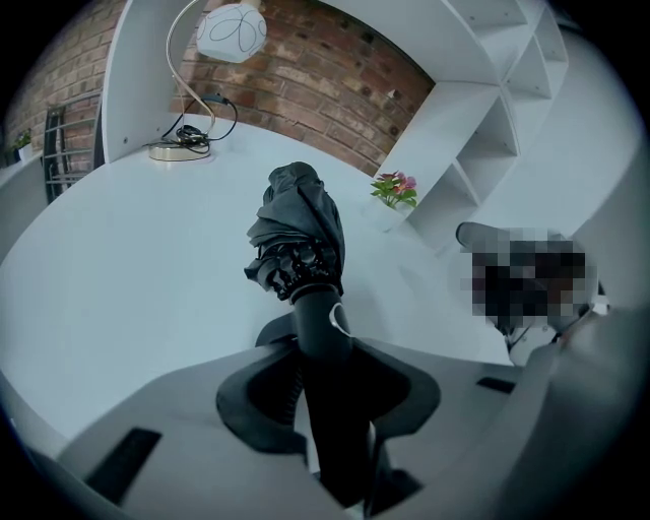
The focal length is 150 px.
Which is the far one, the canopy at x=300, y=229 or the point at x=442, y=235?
Ranking the canopy at x=300, y=229 and the point at x=442, y=235 by depth, the farther comes out as the point at x=442, y=235.
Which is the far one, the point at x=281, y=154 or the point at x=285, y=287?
Ranking the point at x=281, y=154 and the point at x=285, y=287 by depth, the farther comes out as the point at x=281, y=154.
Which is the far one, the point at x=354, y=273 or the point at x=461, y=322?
Ranking the point at x=354, y=273 and the point at x=461, y=322 by depth, the farther comes out as the point at x=461, y=322.
